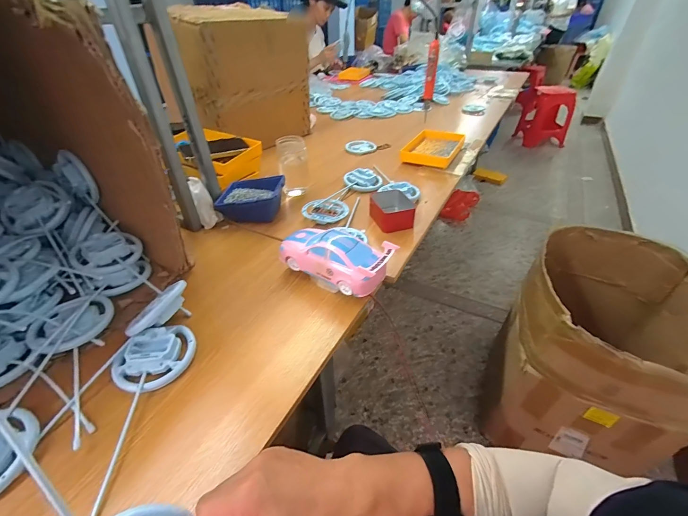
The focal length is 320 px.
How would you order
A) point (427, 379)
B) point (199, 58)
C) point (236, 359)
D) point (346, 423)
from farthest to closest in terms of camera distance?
point (427, 379) > point (346, 423) > point (199, 58) > point (236, 359)

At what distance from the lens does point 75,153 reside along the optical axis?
1.851 feet

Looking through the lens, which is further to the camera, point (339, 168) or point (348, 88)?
point (348, 88)

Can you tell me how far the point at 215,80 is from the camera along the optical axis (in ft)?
2.845

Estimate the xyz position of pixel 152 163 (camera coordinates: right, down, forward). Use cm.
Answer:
(-28.7, -14.1, 47.6)

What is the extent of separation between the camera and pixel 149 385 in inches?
16.60

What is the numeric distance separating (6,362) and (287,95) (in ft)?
3.073

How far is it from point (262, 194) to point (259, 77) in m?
0.425

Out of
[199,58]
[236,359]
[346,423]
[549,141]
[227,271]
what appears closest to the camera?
[236,359]

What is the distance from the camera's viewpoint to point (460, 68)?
5.934 ft

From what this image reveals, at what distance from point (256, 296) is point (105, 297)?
0.239 metres

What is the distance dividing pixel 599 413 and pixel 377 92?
5.169ft

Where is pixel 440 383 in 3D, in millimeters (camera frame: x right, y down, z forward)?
(366, 475, 1205)

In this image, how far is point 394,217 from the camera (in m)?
0.684

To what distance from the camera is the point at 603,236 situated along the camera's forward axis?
0.931 meters

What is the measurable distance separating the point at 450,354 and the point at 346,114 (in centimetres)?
108.6

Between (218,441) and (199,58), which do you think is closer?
(218,441)

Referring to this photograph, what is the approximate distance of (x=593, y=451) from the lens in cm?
83.2

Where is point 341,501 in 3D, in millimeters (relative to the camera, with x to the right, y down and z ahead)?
(-2, 190, 248)

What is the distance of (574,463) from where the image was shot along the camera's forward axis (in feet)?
0.907

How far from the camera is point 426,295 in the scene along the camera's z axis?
5.130 ft

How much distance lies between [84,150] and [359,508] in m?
0.673

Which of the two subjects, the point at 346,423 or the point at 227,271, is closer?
the point at 227,271
